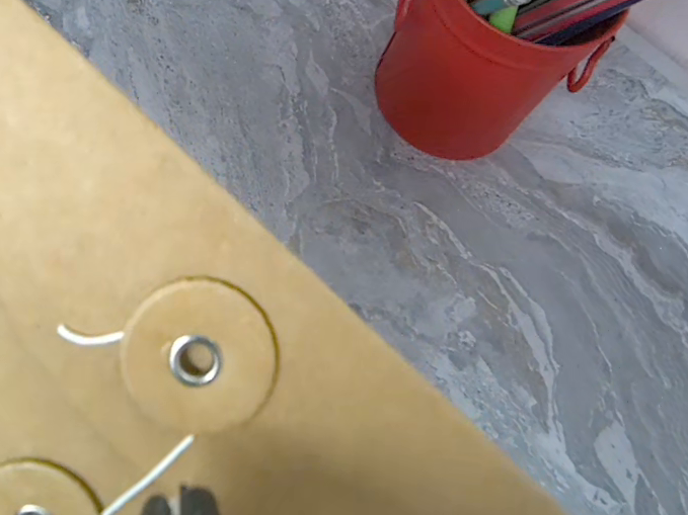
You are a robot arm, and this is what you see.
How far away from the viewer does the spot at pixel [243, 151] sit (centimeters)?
41.6cm

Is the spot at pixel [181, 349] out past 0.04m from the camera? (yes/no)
Yes

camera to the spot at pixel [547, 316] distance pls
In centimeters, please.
43.3cm

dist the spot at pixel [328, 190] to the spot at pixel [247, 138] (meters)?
0.058m

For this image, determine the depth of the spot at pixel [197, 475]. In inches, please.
4.1in

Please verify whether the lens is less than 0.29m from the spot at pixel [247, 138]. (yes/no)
No

